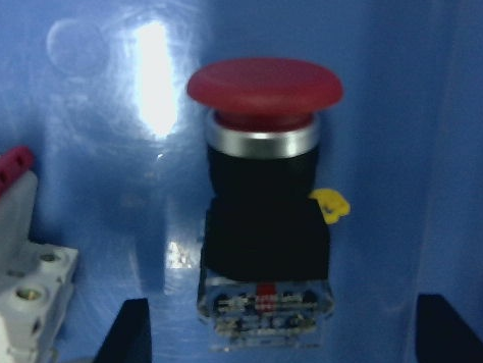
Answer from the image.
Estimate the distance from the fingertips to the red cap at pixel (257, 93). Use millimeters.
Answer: 86 mm
